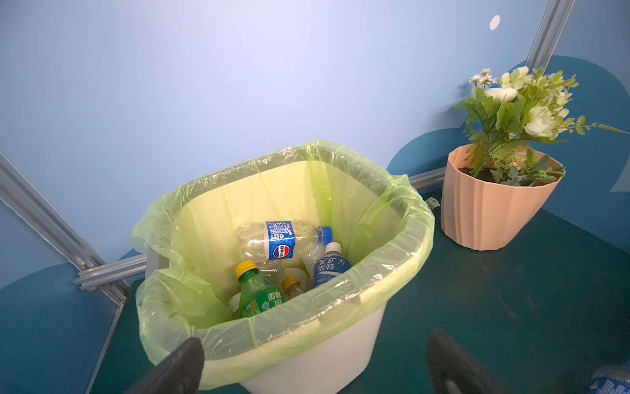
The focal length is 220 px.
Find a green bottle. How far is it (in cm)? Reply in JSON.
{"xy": [259, 296], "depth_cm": 28.6}
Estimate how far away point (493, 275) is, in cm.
48.3
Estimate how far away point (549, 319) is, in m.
0.41
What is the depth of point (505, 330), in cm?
40.1
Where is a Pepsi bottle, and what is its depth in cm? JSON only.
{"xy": [279, 240], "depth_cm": 34.0}
